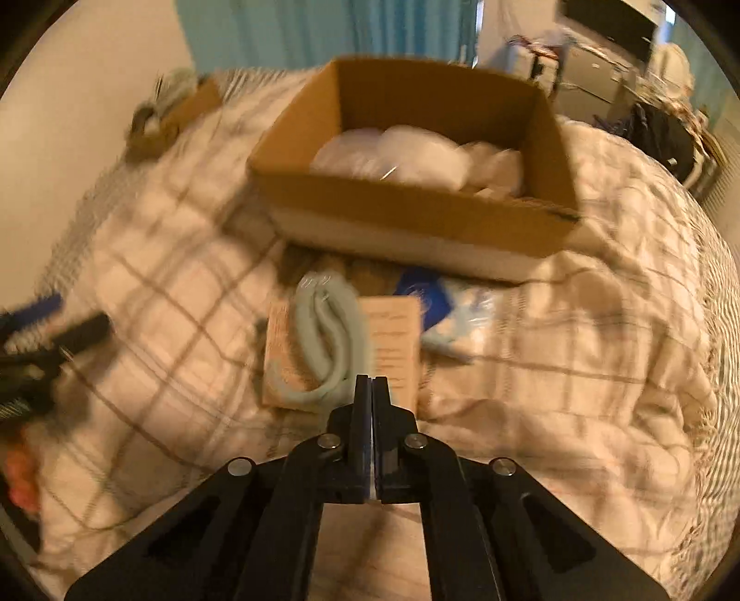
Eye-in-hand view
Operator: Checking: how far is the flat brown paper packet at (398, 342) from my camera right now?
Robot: about 15.6 cm
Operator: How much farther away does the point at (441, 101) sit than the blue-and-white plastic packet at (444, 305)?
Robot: about 5.4 cm
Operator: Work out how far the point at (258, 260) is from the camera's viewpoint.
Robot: about 23.2 cm
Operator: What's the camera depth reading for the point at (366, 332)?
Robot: about 15.2 cm
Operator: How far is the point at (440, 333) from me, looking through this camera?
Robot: about 18.5 cm
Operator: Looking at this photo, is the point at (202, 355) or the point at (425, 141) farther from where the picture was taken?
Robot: the point at (425, 141)
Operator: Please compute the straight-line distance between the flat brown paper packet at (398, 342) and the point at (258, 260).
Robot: about 14.8 cm
